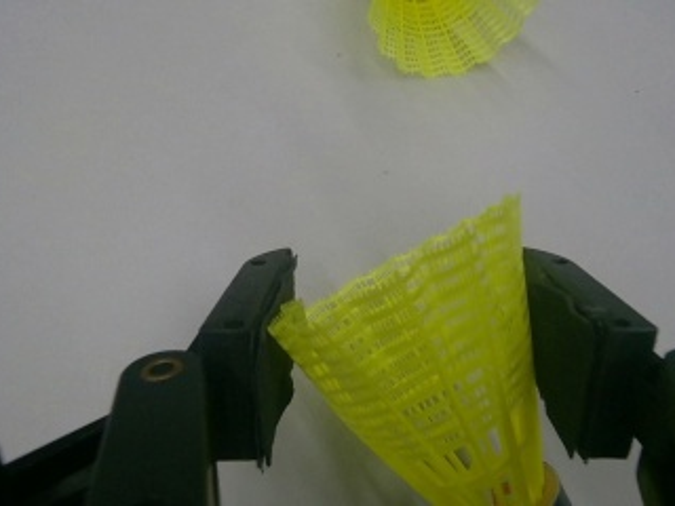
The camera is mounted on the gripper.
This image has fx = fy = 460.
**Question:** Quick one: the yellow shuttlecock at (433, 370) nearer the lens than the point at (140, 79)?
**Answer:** yes

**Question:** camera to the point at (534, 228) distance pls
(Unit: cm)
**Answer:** ~14.7 centimeters

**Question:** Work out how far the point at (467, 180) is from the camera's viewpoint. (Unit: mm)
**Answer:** ~155 millimeters

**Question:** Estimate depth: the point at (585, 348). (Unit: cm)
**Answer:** ~7.0 centimeters

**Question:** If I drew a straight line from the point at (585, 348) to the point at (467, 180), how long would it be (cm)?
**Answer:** ~9.5 centimeters

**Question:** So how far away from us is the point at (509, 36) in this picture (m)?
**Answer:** ~0.176 meters

